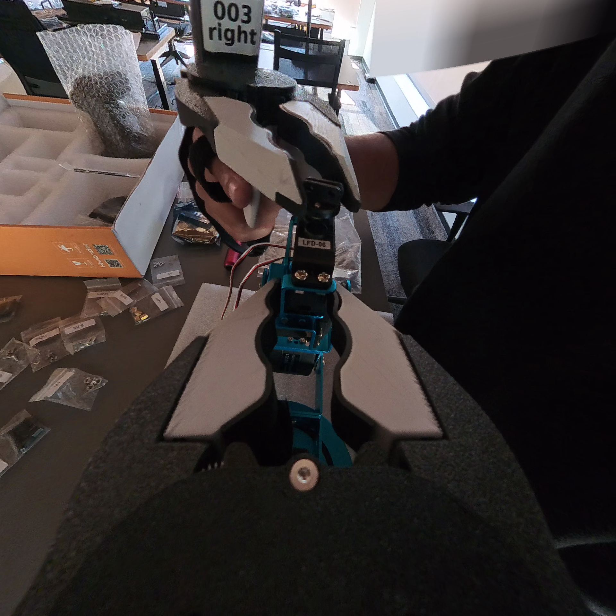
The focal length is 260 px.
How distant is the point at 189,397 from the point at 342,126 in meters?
3.882

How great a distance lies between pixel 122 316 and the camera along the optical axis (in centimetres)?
33.3

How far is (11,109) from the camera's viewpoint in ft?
1.472

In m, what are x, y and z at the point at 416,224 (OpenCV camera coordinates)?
(0.952, -0.735, 2.265)

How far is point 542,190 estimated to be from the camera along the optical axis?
184 millimetres

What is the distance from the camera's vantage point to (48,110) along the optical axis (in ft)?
1.494

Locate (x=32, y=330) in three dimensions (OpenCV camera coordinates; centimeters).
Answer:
(-33.0, 2.7, 30.9)

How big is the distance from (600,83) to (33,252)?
0.544 meters

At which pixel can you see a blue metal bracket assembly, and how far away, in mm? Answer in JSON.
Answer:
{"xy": [300, 320], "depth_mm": 134}

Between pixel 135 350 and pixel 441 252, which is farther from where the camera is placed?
pixel 441 252

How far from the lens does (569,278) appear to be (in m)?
0.164

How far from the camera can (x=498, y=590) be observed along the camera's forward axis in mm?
39

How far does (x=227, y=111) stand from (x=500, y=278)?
22.6 cm

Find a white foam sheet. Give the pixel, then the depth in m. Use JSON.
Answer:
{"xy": [206, 310], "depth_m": 0.349}

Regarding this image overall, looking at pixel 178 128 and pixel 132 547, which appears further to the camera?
pixel 178 128

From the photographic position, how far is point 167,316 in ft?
1.115

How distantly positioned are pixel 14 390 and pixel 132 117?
446mm

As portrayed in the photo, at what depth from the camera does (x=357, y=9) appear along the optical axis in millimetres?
4298

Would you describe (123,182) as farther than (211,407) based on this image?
Yes

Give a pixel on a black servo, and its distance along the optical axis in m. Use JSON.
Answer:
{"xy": [312, 256], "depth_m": 0.113}
